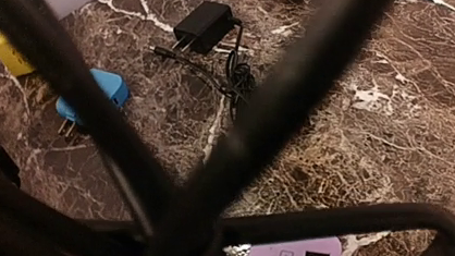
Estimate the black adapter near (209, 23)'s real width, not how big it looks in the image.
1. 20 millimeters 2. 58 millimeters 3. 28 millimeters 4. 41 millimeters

2. 58 millimeters

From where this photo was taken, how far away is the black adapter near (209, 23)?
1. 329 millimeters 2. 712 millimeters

1. 329 millimeters

